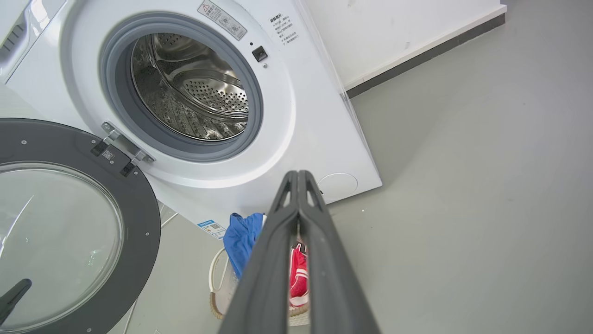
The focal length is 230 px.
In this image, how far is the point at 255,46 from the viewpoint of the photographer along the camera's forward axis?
1.376 ft

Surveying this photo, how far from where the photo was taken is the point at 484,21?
33.84 inches

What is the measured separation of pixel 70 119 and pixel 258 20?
49.3cm

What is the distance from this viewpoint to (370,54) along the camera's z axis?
0.96 meters

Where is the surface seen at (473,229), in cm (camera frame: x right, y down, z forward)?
(39.0, 14.0, 48.5)

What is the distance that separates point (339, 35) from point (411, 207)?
0.72m

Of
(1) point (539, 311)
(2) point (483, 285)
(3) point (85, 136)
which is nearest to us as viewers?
(1) point (539, 311)

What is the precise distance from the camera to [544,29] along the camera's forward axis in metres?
0.74

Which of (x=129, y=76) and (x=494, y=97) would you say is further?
(x=494, y=97)

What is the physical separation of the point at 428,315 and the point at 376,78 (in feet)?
2.98

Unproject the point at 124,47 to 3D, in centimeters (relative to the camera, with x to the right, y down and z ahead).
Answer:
(-31.9, -22.2, 42.3)

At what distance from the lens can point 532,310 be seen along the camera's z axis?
1.168 feet

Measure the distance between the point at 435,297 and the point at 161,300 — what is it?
3.008 ft

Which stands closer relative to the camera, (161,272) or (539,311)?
(539,311)

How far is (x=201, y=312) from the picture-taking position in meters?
0.71

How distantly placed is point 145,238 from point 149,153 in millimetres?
213

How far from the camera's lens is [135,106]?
55.1 centimetres

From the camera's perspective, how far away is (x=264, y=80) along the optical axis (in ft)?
1.51

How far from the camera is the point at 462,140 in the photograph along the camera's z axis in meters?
0.64

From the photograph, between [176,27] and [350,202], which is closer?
[176,27]

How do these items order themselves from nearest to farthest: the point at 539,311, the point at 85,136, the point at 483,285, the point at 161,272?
the point at 539,311 → the point at 483,285 → the point at 85,136 → the point at 161,272

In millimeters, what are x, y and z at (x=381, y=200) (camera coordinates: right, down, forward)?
(248, 102, 651)

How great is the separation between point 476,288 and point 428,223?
0.16 m
